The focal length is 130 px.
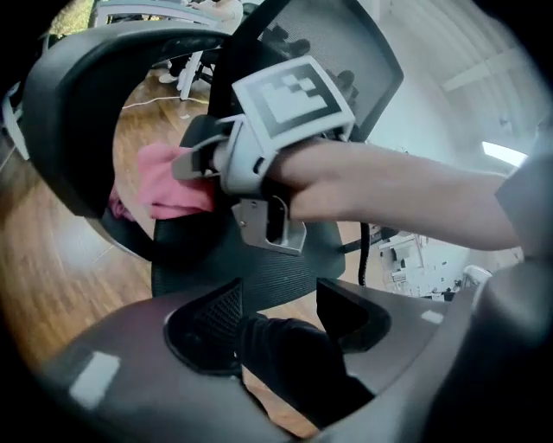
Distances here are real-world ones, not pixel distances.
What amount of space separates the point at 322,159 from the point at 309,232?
24.0 cm

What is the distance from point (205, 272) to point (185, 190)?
115 mm

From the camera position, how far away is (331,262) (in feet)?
1.072

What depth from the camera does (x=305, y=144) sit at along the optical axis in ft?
0.320

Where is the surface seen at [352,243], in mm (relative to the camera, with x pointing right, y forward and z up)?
(237, 381, -86)

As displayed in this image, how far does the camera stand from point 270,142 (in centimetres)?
9.2

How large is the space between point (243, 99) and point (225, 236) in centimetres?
18.3

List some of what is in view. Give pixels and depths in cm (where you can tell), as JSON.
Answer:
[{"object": "cloth", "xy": [168, 182]}, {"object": "seat", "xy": [232, 259], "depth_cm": 19.4}]

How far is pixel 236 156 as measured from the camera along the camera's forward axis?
9.9cm

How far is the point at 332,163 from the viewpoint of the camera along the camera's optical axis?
9.6 centimetres

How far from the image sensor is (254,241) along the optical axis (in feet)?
0.426

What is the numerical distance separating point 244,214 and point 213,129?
28.2cm

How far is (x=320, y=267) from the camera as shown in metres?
0.296

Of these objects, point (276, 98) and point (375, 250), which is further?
point (375, 250)

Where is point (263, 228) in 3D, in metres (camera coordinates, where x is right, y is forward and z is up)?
(-0.015, 0.125, -0.012)

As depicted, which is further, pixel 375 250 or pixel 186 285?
pixel 375 250

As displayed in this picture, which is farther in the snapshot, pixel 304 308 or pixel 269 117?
pixel 304 308

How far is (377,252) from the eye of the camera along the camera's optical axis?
2008 mm
